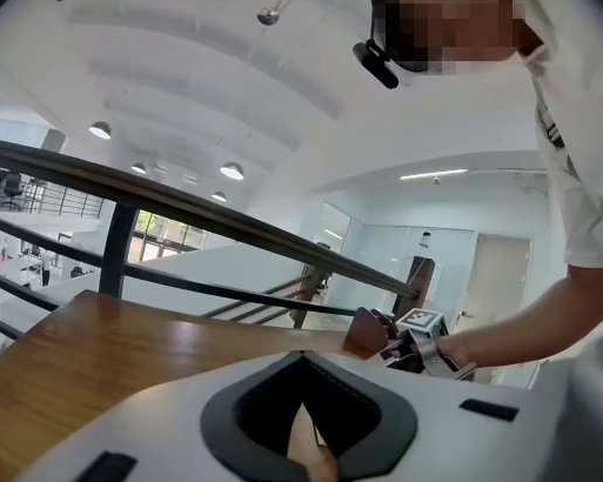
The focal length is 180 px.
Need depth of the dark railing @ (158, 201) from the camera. roughly 37 centimeters
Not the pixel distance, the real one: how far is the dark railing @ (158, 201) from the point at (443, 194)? roughly 408 centimeters
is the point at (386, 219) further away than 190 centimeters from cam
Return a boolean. true
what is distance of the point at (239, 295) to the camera roughly 51 centimeters
